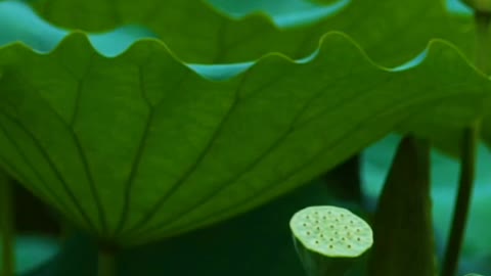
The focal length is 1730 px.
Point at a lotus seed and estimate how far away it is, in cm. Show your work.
Pixel: (330, 231)
Opposite edges: (289, 222), (372, 240)
Span in the image = √((372 - 289)² + (240 - 222)²) = 85 px
Real span ≈ 8.0 cm
Distance = focal length · real span / span in the image = 1730 · 8.0 / 85 = 162.8 cm
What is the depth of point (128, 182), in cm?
200.4
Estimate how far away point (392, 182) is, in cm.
205.4
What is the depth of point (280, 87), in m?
1.89
